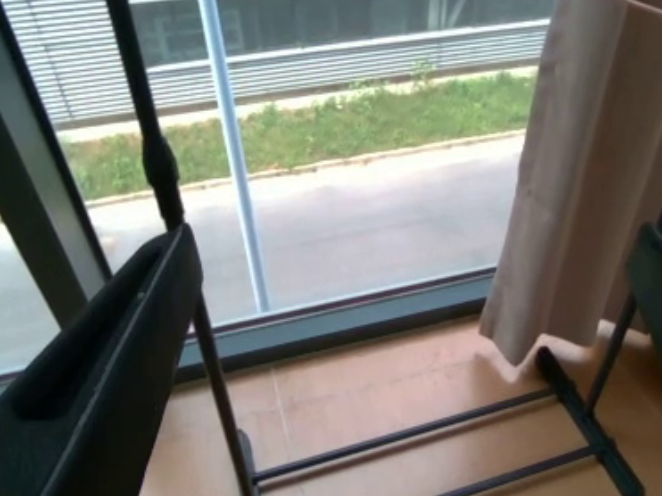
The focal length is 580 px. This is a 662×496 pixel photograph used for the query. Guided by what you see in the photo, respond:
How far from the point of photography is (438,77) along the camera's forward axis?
1.197 m

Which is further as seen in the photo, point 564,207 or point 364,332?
point 364,332

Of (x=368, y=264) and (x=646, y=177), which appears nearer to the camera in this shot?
(x=646, y=177)

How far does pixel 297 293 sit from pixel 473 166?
1.770 ft

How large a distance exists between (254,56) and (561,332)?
0.935 metres

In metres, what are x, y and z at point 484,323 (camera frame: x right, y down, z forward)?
(0.378, 0.185, 1.398)

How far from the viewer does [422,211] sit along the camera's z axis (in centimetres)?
141.5

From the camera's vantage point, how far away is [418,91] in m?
1.217

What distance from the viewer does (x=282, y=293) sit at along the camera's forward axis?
1481mm

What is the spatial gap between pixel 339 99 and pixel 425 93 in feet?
0.607

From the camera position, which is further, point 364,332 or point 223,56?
point 364,332

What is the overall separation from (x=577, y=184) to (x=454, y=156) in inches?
13.73

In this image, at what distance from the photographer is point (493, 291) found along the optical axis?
4.312ft

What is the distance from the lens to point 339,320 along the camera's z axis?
1.494m

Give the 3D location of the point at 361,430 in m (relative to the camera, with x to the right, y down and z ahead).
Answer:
(0.071, 0.410, 1.293)

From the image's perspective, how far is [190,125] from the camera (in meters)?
1.154

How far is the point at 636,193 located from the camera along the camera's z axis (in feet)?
3.565

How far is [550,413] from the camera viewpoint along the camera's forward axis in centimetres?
129.6

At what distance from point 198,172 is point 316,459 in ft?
2.137

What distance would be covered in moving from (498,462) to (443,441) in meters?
0.126

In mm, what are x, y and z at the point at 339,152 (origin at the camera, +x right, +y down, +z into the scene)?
(23, -209, 1280)
